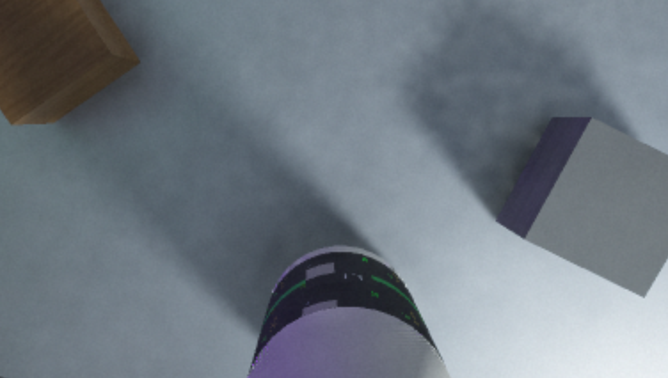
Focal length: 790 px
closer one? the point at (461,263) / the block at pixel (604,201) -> The block at pixel (604,201).
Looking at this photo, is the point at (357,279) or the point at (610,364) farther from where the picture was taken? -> The point at (610,364).
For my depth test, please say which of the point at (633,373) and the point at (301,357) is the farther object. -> The point at (633,373).
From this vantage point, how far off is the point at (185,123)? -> Approx. 351 millimeters.
